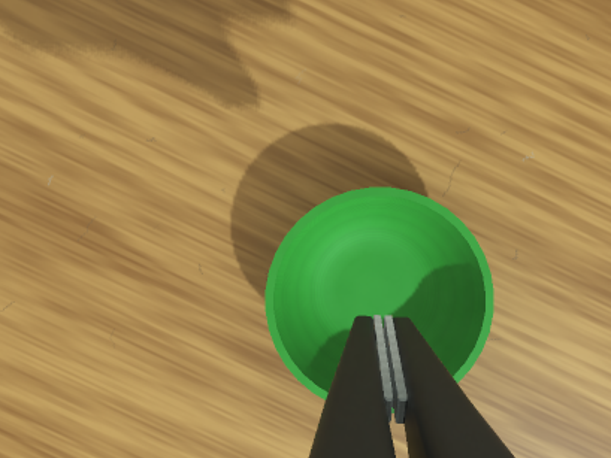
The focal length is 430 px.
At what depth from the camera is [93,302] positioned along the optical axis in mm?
188

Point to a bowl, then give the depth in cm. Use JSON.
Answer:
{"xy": [377, 275], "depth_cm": 17.4}

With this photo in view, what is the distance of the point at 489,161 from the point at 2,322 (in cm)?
21.4

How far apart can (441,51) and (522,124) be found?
0.04 meters

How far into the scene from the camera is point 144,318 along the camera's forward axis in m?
0.19

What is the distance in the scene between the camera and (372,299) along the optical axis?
17.5cm

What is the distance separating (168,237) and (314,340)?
74mm

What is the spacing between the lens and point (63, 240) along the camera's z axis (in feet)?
0.62

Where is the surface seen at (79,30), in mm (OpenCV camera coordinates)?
(-92, -81, 185)

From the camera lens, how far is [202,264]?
18.4cm

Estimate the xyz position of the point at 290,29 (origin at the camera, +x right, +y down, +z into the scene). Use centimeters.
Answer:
(-0.6, -8.1, 17.9)

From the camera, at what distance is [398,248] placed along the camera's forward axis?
0.17 metres

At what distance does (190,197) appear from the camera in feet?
0.60

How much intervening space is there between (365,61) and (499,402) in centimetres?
15.2

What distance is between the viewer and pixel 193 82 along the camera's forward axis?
182 millimetres
